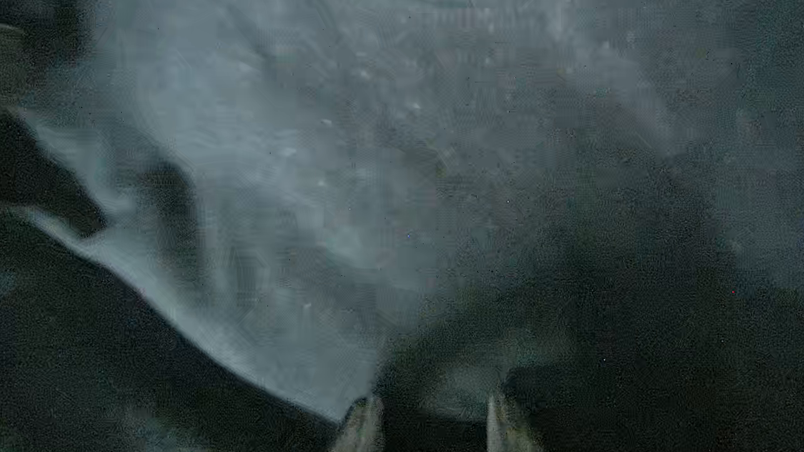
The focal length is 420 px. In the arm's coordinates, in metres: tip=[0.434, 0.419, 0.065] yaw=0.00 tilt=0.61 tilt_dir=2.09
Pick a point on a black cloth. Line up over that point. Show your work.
Black cloth: at (356, 80)
Spot straight below the gripper: (432, 411)
Offset right in the picture ~ -0.018 m
Offset up in the picture ~ 0.071 m
Picture right, in the arm's axes = (cos(yaw), sin(yaw)) = (cos(0.00), sin(0.00)) = (1.000, 0.000)
Picture up, in the arm's axes = (-sin(yaw), cos(yaw)) = (0.000, 1.000)
Move = offset right * picture right + offset up * picture up = -0.018 * (1.000, 0.000) + 0.071 * (0.000, 1.000) = (-0.018, 0.071) m
Target = tip + move = (0.434, 0.419) + (-0.018, 0.071) = (0.416, 0.490) m
Length of the move = sqrt((-0.018)**2 + 0.071**2) = 0.073 m
Lined up already (within 0.02 m)? 0.073 >= 0.02, so no
